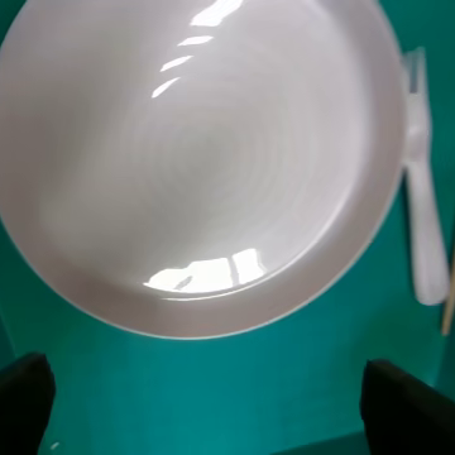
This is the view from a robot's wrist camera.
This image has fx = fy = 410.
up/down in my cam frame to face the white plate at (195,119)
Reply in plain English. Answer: I'd say up.
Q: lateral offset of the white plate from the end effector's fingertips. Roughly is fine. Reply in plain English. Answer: Around 6 millimetres to the left.
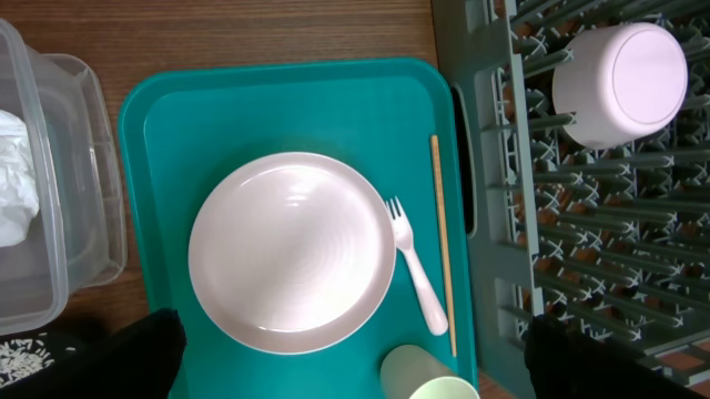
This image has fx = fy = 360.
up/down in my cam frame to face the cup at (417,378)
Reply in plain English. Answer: I'd say down.
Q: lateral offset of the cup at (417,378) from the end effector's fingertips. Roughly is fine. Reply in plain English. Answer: Around 53 millimetres to the right.
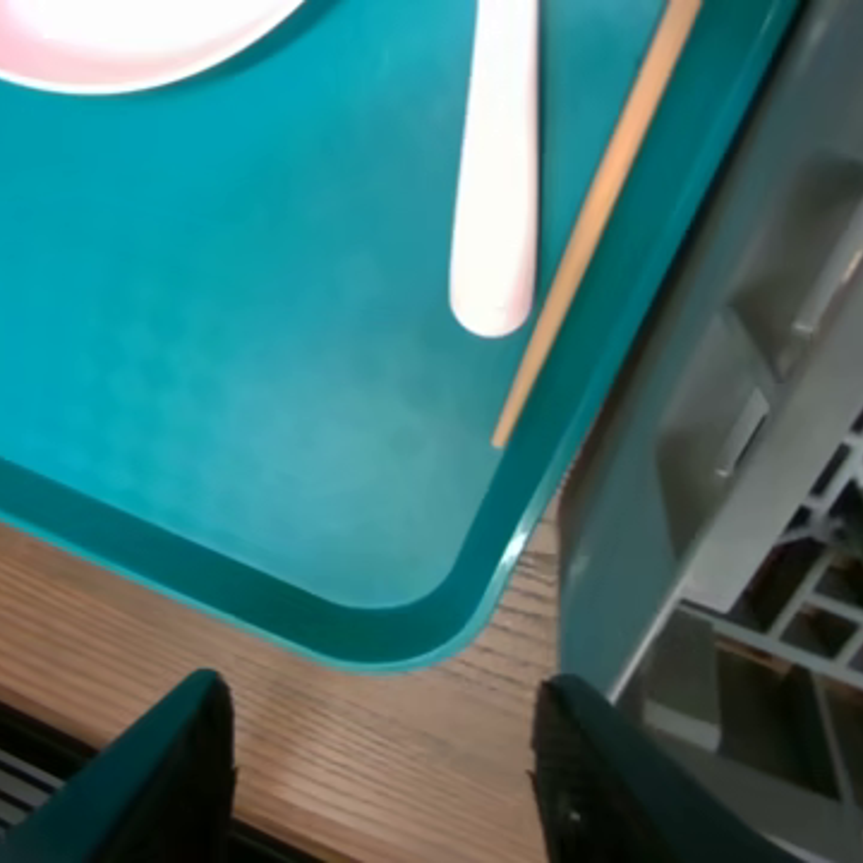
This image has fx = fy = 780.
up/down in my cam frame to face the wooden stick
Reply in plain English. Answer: I'd say up.
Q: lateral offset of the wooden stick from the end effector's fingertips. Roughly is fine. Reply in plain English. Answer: Around 53 millimetres to the right.
